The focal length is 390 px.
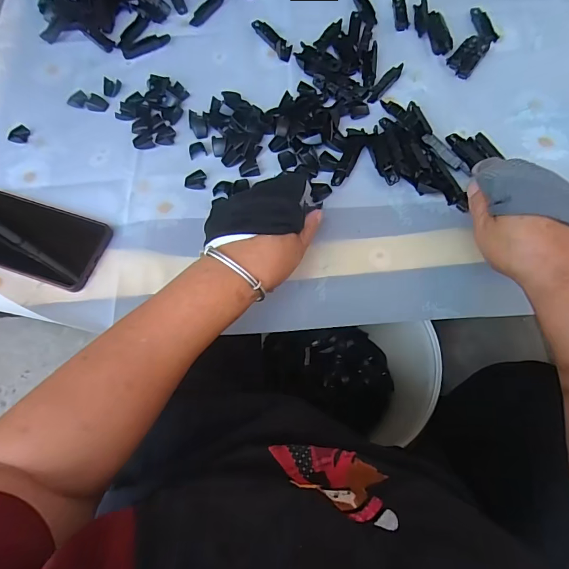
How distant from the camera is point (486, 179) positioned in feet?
1.09

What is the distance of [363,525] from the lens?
0.21 metres

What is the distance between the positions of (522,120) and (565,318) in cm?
27.4

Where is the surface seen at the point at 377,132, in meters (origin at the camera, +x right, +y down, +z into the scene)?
(0.105, -0.170, 0.442)

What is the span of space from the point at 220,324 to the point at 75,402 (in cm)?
10.8

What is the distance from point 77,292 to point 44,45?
363mm

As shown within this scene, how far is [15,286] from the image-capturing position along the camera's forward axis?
0.40 m

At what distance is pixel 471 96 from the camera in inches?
18.08

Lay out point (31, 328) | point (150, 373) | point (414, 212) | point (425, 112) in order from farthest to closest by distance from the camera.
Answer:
point (31, 328) > point (425, 112) > point (414, 212) > point (150, 373)

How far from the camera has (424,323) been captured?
0.57m

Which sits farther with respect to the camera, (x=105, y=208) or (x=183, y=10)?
(x=183, y=10)

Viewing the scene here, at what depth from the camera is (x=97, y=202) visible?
426 mm

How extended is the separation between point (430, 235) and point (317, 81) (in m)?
0.24

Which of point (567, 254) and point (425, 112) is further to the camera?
point (425, 112)

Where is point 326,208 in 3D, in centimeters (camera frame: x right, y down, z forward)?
(4.4, -7.9, 40.8)

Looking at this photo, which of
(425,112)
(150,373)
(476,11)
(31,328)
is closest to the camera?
(150,373)

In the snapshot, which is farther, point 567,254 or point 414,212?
point 414,212

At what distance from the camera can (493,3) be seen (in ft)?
1.67

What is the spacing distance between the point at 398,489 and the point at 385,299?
18.2 centimetres

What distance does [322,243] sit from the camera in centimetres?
39.8

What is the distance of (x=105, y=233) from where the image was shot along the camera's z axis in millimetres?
411

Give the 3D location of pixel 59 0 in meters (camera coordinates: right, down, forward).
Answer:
(-0.315, -0.397, 0.551)

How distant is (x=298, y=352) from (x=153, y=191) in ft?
1.38
